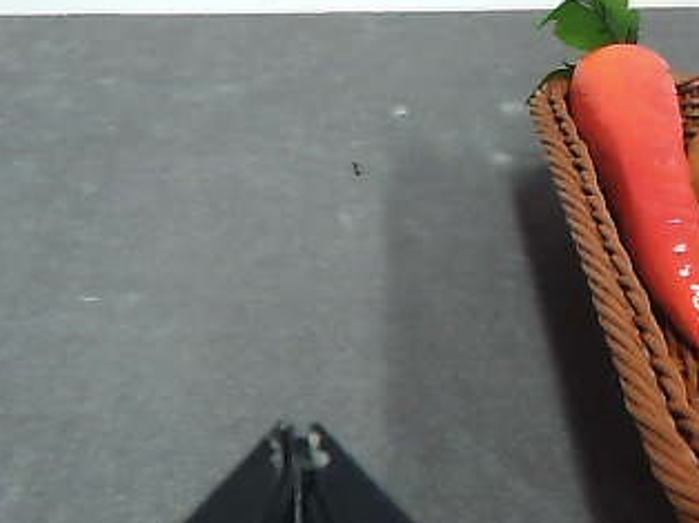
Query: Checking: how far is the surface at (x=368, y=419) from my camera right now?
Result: The z-distance from the camera to the surface at (x=368, y=419) is 34.0 centimeters.
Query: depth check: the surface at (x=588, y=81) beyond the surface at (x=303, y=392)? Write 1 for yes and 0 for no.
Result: 1
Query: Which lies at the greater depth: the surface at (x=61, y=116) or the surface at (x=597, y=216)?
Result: Of the surface at (x=61, y=116) and the surface at (x=597, y=216), the more distant from the viewpoint is the surface at (x=61, y=116).
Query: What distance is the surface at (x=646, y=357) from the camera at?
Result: The z-distance from the camera to the surface at (x=646, y=357) is 27.2 centimeters.
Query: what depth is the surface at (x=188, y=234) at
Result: In this image, the depth of the surface at (x=188, y=234) is roughly 44.9 centimeters.
